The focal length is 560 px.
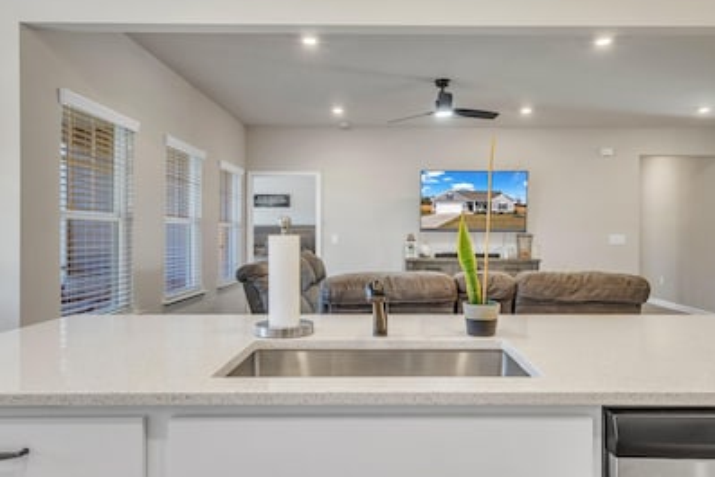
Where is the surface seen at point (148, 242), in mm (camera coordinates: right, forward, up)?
(-1533, 4258, -28)

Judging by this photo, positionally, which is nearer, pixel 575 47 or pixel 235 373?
pixel 235 373

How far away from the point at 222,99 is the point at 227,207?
1.37 metres

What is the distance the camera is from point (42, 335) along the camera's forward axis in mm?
1761

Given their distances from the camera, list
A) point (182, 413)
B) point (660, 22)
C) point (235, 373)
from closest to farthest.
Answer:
point (182, 413) → point (235, 373) → point (660, 22)

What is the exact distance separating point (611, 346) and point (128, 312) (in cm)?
331

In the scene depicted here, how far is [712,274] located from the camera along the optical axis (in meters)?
6.85

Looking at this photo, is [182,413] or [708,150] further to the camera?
[708,150]

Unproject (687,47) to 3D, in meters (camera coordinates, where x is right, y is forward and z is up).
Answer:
(2.31, 3.84, 1.33)

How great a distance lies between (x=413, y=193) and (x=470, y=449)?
239 inches

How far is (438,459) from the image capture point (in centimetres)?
112

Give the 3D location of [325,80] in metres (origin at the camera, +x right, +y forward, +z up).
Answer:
(-0.27, 4.89, 1.36)

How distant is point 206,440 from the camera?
1139 millimetres

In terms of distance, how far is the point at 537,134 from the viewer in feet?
22.9

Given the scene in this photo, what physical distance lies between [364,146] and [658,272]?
447 centimetres

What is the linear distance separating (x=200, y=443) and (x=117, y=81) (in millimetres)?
3234

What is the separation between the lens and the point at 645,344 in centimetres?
152

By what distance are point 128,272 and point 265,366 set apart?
8.72ft

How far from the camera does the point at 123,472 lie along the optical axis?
1.15 meters

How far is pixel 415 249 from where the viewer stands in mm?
6997

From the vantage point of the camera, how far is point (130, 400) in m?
1.13

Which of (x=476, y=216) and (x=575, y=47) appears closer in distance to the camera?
(x=575, y=47)

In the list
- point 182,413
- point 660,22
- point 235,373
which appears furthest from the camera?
point 660,22
